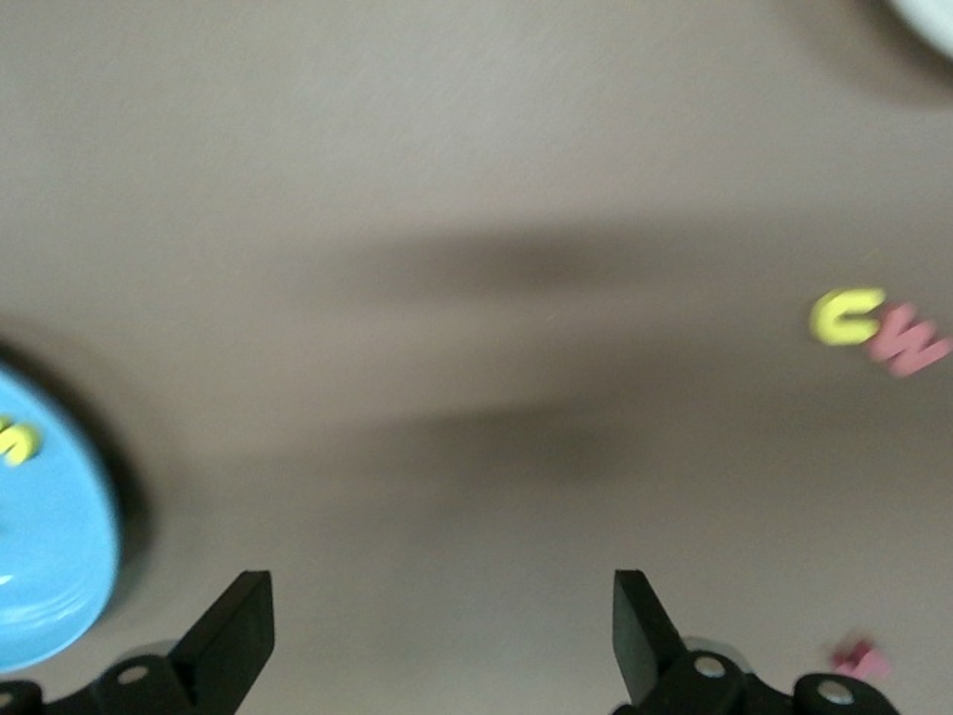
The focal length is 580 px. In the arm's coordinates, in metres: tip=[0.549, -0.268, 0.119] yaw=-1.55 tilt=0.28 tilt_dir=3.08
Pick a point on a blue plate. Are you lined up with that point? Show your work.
Blue plate: pixel (52, 566)
Spot straight below the gripper: (464, 397)
Offset right in the picture ≈ -0.225 m
Offset up in the picture ≈ -0.091 m
Picture right, in the arm's axes = (cos(yaw), sin(yaw)) = (cos(-1.55), sin(-1.55)) = (0.021, -1.000)
Picture up, in the arm's axes = (-sin(yaw), cos(yaw)) = (1.000, 0.021)
Move = offset right * picture right + offset up * picture up = -0.225 * (0.021, -1.000) + (-0.091) * (1.000, 0.021) = (-0.096, 0.223) m
Goal = tip + move = (0.549, -0.268) + (-0.096, 0.223) = (0.453, -0.045) m
Length of the move = sqrt((-0.096)^2 + 0.223^2) = 0.243 m
Lined up (within 0.02 m)? 0.243 >= 0.02, so no
